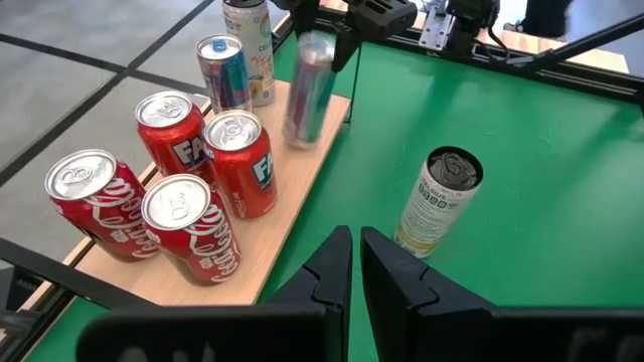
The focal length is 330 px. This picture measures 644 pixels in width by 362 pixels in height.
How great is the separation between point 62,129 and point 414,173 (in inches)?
72.50

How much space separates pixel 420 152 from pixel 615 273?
0.983ft

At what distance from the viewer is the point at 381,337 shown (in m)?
0.080

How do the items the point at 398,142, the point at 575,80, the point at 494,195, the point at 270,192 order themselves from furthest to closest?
1. the point at 575,80
2. the point at 398,142
3. the point at 494,195
4. the point at 270,192

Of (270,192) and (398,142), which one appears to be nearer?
(270,192)

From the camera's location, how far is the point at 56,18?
2247 mm

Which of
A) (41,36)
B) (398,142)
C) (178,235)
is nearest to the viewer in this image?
(178,235)

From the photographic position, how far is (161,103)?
0.325m

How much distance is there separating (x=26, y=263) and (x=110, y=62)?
2.216 metres

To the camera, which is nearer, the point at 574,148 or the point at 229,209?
the point at 229,209

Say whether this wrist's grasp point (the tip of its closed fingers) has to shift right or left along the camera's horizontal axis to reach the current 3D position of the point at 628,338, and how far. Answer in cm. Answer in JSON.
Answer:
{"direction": "right", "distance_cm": 2.3}

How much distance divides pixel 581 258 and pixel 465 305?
19.32 inches

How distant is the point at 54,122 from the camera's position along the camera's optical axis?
1640 mm

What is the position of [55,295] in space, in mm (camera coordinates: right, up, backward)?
(-295, -122, -353)

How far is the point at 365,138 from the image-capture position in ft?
1.799

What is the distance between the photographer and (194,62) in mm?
1971

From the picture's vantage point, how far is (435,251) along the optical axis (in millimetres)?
427

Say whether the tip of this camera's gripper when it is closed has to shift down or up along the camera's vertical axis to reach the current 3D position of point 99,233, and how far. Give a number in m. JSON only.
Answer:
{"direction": "down", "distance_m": 0.025}

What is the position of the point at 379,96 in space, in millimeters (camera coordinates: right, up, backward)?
(104, 167, -617)

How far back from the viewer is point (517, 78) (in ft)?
2.176

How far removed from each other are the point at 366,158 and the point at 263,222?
0.692 ft

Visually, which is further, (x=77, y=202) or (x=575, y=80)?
(x=575, y=80)

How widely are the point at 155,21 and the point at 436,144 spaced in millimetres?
2442

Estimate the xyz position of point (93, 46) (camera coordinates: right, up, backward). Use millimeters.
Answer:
(-1480, 879, -2057)

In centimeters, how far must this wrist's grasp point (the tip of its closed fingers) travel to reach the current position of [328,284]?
4.4

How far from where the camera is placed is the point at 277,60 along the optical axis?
675mm

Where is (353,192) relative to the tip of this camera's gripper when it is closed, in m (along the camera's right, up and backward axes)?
(0.032, 0.007, -0.370)
